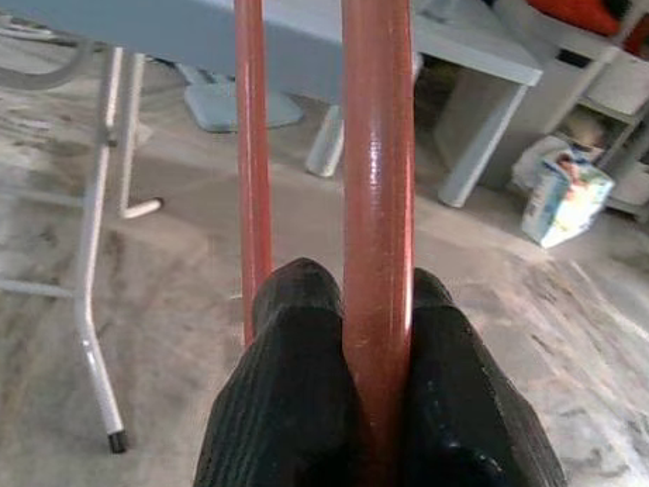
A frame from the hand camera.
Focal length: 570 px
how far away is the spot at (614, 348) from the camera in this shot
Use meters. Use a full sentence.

The spot at (614, 348) lies at roughly 1.463m from the camera.

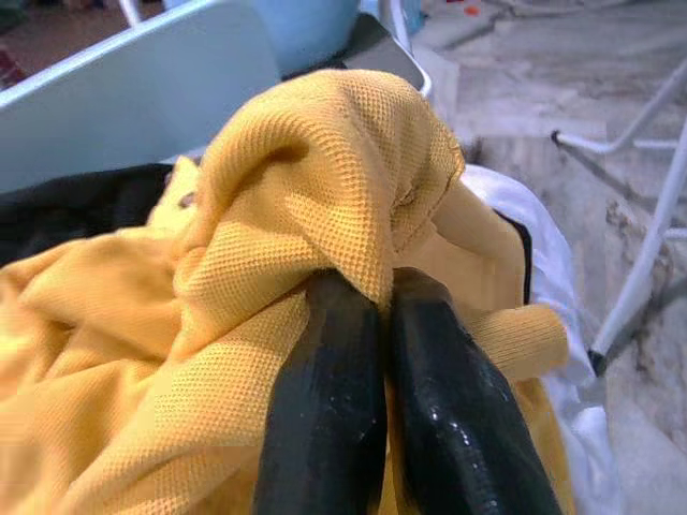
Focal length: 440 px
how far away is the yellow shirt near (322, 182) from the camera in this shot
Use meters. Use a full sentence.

The yellow shirt near (322, 182) lies at roughly 0.081m from the camera.

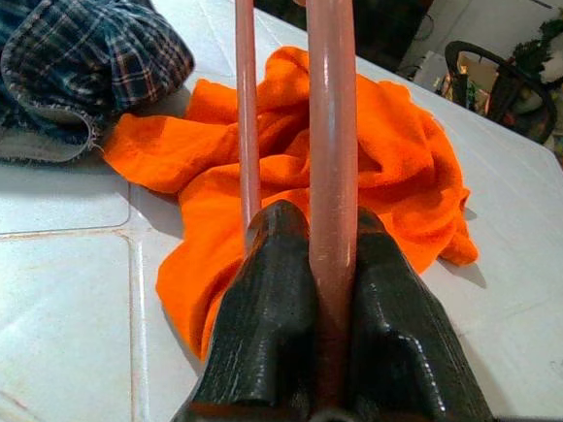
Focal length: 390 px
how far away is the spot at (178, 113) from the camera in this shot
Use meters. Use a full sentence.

The spot at (178, 113) lies at roughly 0.313m from the camera.

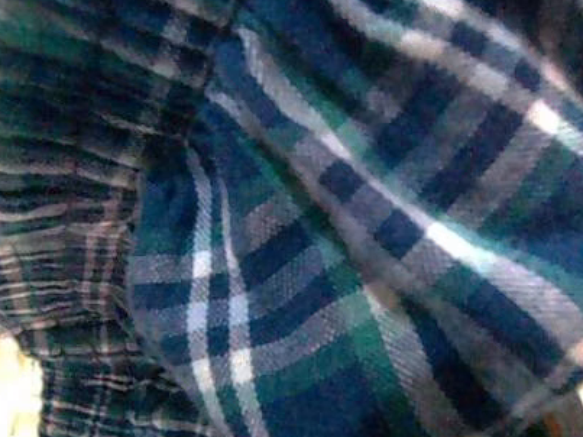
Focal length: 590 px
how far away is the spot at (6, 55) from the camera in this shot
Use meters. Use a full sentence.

The spot at (6, 55) lies at roughly 0.073m from the camera.

